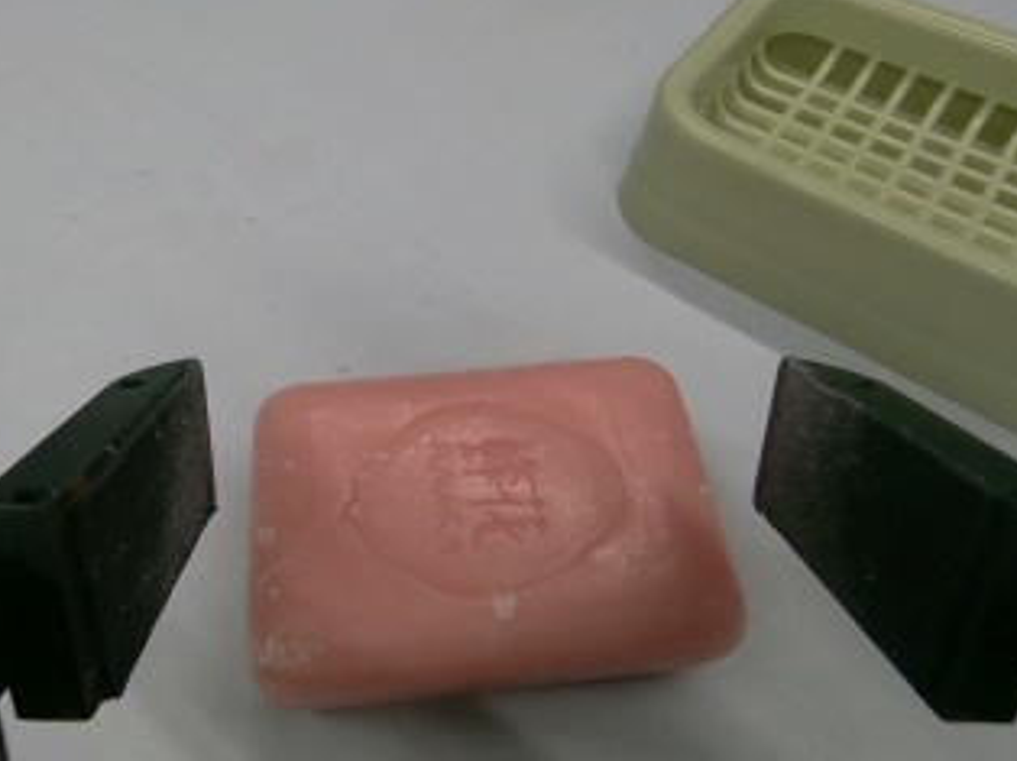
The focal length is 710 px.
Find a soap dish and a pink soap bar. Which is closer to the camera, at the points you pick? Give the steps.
Soap dish: at (872, 163), depth: about 17.2 cm
Pink soap bar: at (490, 552), depth: about 10.8 cm
Depths: 10.8 < 17.2
Answer: pink soap bar
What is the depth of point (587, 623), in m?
0.10
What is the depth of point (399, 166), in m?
0.20
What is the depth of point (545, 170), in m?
0.19
